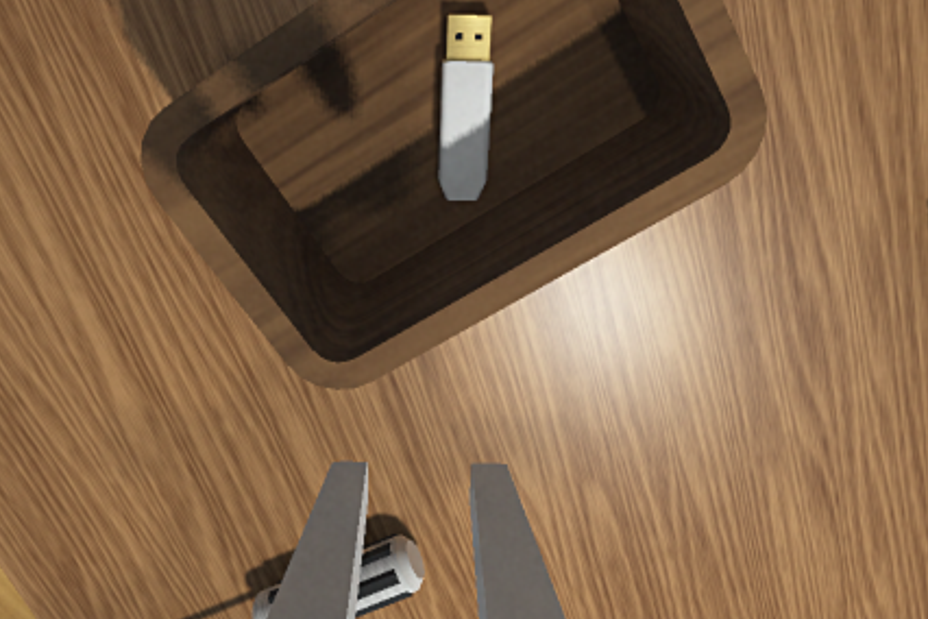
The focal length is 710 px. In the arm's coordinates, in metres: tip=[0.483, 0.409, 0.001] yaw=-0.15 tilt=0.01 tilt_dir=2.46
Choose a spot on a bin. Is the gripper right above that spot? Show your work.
Bin: pixel (569, 114)
Spot straight below the gripper: (423, 344)
Offset right in the image: about 0.041 m
Offset up in the image: about 0.049 m
Image right, in the arm's axes = (cos(yaw), sin(yaw)) = (cos(-0.15), sin(-0.15)) = (0.989, -0.149)
Image up, in the arm's axes = (-sin(yaw), cos(yaw)) = (0.149, 0.989)
Move = offset right * image right + offset up * image up = 0.041 * (0.989, -0.149) + 0.049 * (0.149, 0.989) = (0.048, 0.042) m
Goal = tip + move = (0.483, 0.409) + (0.048, 0.042) = (0.531, 0.451) m
Distance to move = sqrt(0.048^2 + 0.042^2) = 0.064 m
Lined up (within 0.02 m)? 0.064 >= 0.02, so no
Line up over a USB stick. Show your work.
USB stick: pixel (465, 107)
Spot straight below the gripper: (423, 344)
Offset right in the image: about 0.010 m
Offset up in the image: about 0.051 m
Image right, in the arm's axes = (cos(yaw), sin(yaw)) = (cos(-0.15), sin(-0.15)) = (0.989, -0.149)
Image up, in the arm's axes = (-sin(yaw), cos(yaw)) = (0.149, 0.989)
Move = offset right * image right + offset up * image up = 0.010 * (0.989, -0.149) + 0.051 * (0.149, 0.989) = (0.017, 0.049) m
Goal = tip + move = (0.483, 0.409) + (0.017, 0.049) = (0.500, 0.458) m
Distance to move = sqrt(0.017^2 + 0.049^2) = 0.052 m
Lined up already (within 0.02 m)? 0.052 >= 0.02, so no
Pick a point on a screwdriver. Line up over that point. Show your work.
Screwdriver: pixel (380, 587)
Spot straight below the gripper: (423, 344)
Offset right in the image: about -0.013 m
Offset up in the image: about -0.114 m
Image right, in the arm's axes = (cos(yaw), sin(yaw)) = (cos(-0.15), sin(-0.15)) = (0.989, -0.149)
Image up, in the arm's axes = (-sin(yaw), cos(yaw)) = (0.149, 0.989)
Move = offset right * image right + offset up * image up = -0.013 * (0.989, -0.149) + (-0.114) * (0.149, 0.989) = (-0.030, -0.111) m
Goal = tip + move = (0.483, 0.409) + (-0.030, -0.111) = (0.453, 0.298) m
Distance to move = sqrt((-0.030)^2 + (-0.111)^2) = 0.115 m
Lined up already (within 0.02 m)? 0.115 >= 0.02, so no
